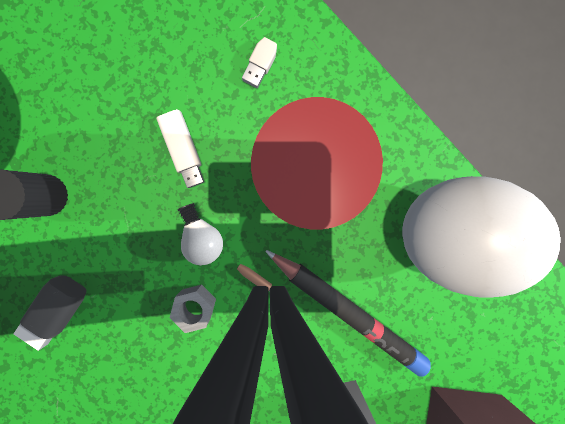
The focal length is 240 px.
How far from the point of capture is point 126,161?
0.167 m

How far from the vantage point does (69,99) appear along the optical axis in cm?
16.2

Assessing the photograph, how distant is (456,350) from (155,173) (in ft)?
0.833

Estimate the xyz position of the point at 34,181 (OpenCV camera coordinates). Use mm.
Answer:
(-157, -19, 143)

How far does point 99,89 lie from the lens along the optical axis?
0.162 m

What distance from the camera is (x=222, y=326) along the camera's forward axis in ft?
0.583

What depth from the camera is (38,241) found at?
16.6 centimetres

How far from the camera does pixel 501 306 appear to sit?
0.617 feet

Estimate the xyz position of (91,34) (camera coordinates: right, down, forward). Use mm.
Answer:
(-135, -125, 160)

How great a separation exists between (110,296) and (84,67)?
0.165 meters

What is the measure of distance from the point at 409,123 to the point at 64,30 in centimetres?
25.2

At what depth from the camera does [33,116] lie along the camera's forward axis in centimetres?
16.1

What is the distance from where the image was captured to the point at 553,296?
0.190 m

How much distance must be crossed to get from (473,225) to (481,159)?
1.128 m
